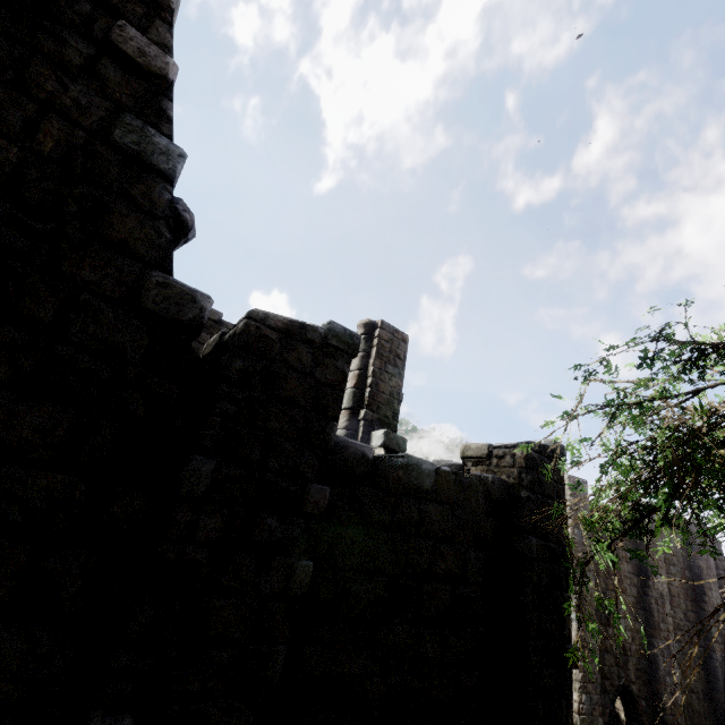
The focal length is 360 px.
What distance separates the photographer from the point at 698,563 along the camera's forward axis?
1916cm

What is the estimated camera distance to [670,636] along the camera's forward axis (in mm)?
16766

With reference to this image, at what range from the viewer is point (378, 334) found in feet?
36.7

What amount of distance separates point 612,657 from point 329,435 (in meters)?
20.2

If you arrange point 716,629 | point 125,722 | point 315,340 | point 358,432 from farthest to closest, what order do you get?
point 716,629 > point 358,432 > point 315,340 > point 125,722

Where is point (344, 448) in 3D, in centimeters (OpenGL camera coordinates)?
(-21, -102, -431)

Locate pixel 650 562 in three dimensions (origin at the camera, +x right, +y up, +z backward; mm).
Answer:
(14092, -9773, -17719)

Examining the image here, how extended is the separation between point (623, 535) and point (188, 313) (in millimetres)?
4134

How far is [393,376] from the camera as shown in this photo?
441 inches

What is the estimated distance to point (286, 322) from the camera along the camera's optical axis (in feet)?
12.4

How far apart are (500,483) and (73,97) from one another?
7.10 metres

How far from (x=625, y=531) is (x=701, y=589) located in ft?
81.0

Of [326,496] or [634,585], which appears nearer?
[326,496]

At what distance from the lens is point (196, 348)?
1235 centimetres

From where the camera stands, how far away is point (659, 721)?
50.4 feet

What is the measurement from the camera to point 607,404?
2135 mm

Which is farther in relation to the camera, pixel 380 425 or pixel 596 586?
pixel 596 586

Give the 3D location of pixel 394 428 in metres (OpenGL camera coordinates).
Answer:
(0.96, -1.96, -10.73)

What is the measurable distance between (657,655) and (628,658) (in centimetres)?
150

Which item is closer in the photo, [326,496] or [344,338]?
[326,496]

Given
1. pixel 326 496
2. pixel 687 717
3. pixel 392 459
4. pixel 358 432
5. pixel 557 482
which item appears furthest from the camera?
pixel 687 717

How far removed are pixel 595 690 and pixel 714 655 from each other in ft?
28.0

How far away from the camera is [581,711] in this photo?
13.9 metres
